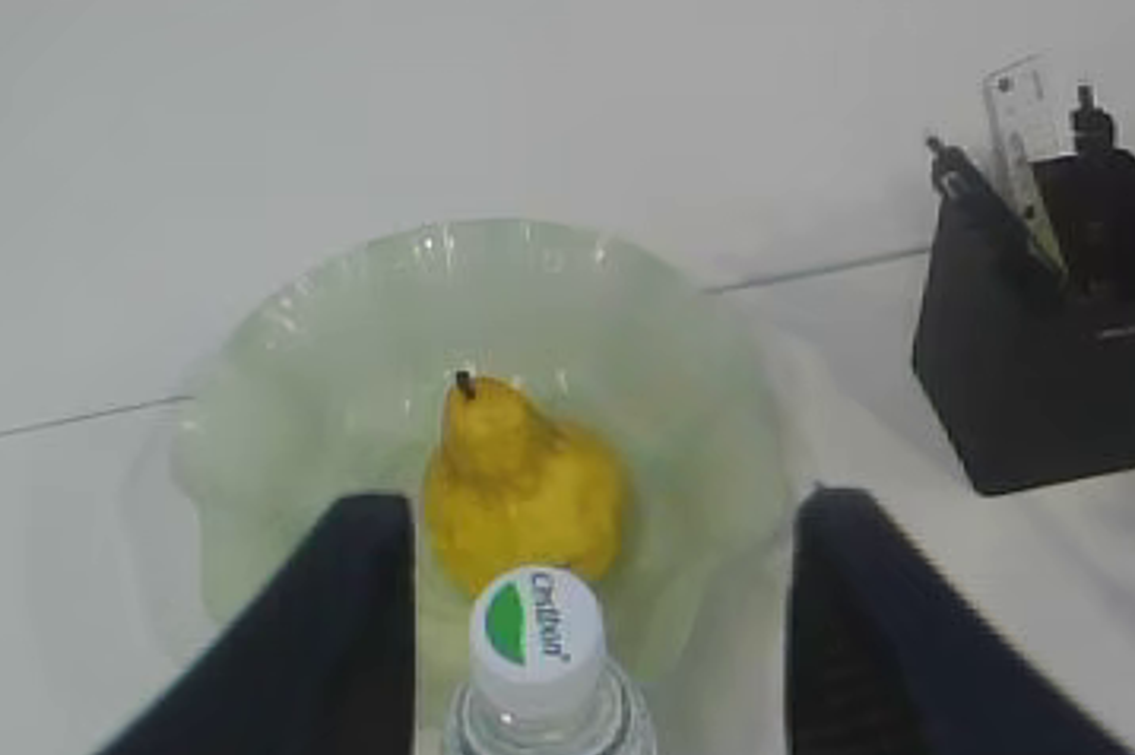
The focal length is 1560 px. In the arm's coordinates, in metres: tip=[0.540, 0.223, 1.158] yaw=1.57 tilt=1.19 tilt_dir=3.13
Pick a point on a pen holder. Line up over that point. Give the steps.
Pen holder: at (1070, 334)
Where the gripper would land: below the image
Gap right in the image ≈ 0.169 m
Gap up in the image ≈ 0.291 m
Image right, in the arm's axes = (cos(yaw), sin(yaw)) = (cos(1.57), sin(1.57)) = (0.001, 1.000)
Image up, in the arm's axes = (-sin(yaw), cos(yaw)) = (-1.000, 0.001)
Move = gap right · image right + gap up · image up = 0.169 · (0.001, 1.000) + 0.291 · (-1.000, 0.001) = (-0.291, 0.169) m
New position = tip + move = (0.540, 0.223) + (-0.291, 0.169) = (0.249, 0.392) m
Length of the move = √((-0.291)² + 0.169²) = 0.337 m
Already lined up (within 0.02 m)? 0.337 ≥ 0.02, so no
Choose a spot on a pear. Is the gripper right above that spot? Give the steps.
Pear: at (524, 493)
Where the gripper would land: below the image
Gap right in the image ≈ -0.015 m
Gap up in the image ≈ 0.249 m
Image right, in the arm's axes = (cos(yaw), sin(yaw)) = (cos(1.57), sin(1.57)) = (0.001, 1.000)
Image up, in the arm's axes = (-sin(yaw), cos(yaw)) = (-1.000, 0.001)
Move = gap right · image right + gap up · image up = -0.015 · (0.001, 1.000) + 0.249 · (-1.000, 0.001) = (-0.249, -0.015) m
New position = tip + move = (0.540, 0.223) + (-0.249, -0.015) = (0.291, 0.208) m
Length of the move = √((-0.249)² + (-0.015)²) = 0.249 m
Lined up (within 0.02 m)? 0.249 ≥ 0.02, so no
